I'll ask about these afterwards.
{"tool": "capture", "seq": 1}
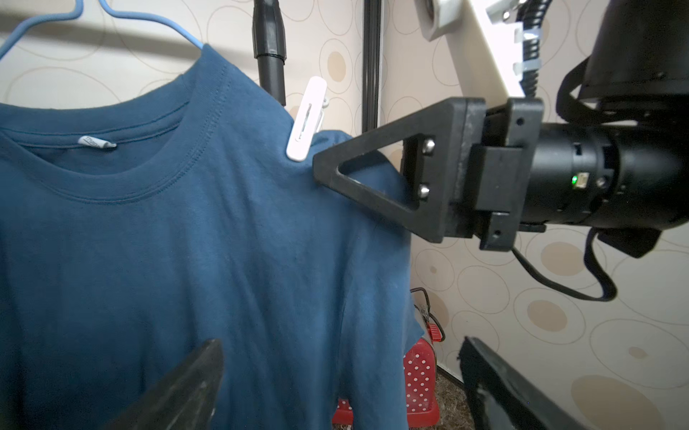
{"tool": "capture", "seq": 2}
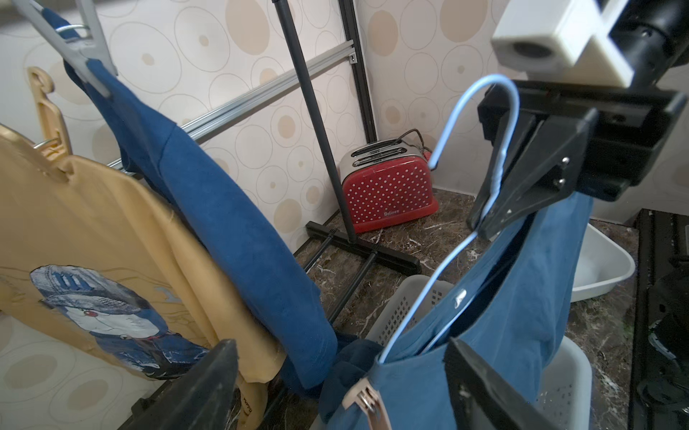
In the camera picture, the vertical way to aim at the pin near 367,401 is down.
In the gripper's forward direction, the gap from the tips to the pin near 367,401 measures 0.034 m.
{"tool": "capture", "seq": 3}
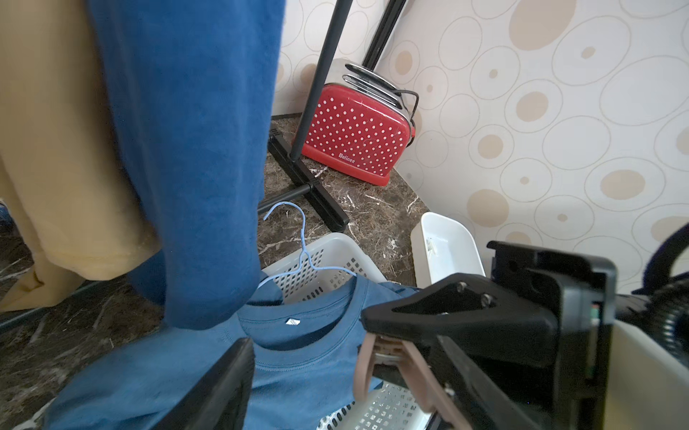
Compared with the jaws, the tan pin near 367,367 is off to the right.
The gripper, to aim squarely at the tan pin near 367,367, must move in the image down.
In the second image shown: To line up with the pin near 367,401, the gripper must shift right.
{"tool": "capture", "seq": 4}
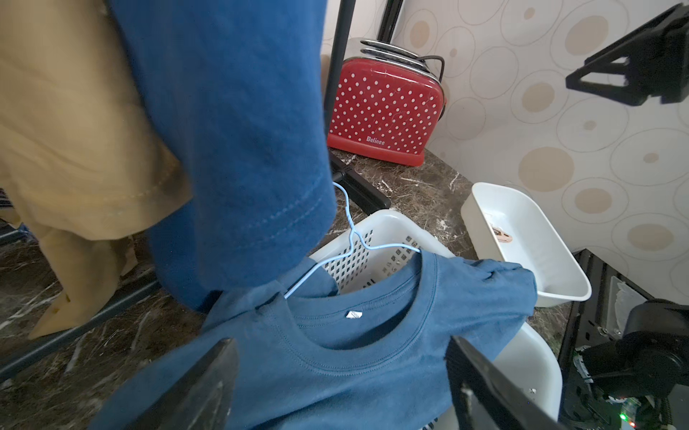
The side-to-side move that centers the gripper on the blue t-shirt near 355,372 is 0.011 m to the right.
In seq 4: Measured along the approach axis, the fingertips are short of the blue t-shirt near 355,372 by 0.071 m.
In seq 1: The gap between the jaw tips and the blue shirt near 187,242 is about 0.147 m.
